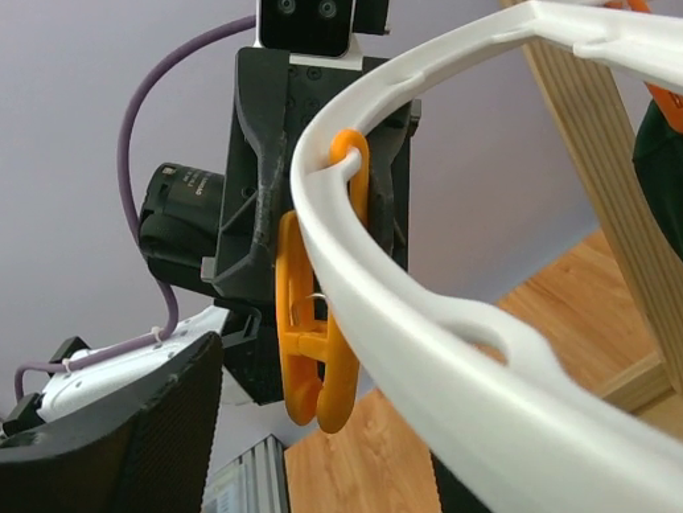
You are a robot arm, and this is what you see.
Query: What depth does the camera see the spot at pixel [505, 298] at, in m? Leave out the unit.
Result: 0.82
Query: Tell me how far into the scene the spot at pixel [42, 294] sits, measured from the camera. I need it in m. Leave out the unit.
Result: 0.73
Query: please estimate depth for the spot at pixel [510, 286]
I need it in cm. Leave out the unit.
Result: 86
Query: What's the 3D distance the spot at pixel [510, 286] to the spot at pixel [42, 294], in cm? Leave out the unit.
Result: 73
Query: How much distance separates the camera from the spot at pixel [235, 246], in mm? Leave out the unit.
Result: 193
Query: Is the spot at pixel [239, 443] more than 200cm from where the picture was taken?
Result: No
